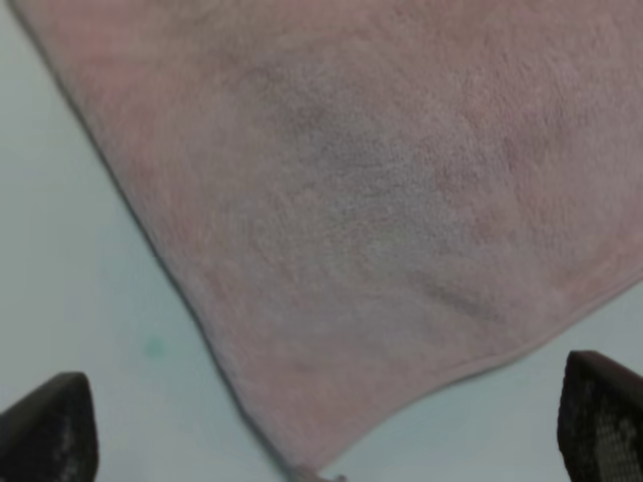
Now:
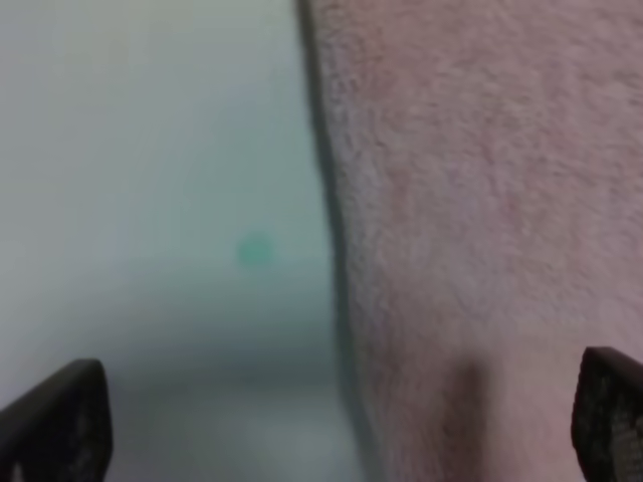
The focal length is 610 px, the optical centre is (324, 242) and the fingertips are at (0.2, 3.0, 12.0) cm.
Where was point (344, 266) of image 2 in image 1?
[206, 336]
